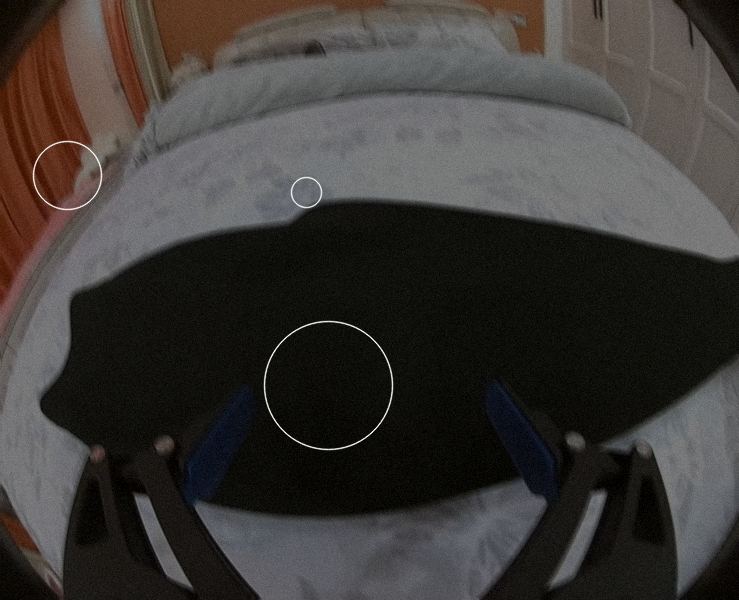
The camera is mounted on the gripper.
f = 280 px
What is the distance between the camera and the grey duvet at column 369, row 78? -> Its depth is about 60.4 centimetres.
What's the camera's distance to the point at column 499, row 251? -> The depth is 19.3 centimetres.
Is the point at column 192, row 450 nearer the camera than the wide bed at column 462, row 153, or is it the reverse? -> Going with the point at column 192, row 450.
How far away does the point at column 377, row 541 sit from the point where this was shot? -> Estimated at 10.3 centimetres.
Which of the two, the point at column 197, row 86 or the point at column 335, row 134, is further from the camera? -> It's the point at column 197, row 86.
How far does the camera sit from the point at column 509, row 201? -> Looks like 25.3 centimetres.
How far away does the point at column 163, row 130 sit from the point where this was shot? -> Looks like 65.5 centimetres.
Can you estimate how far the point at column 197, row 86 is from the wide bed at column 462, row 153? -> Looks like 100.1 centimetres.
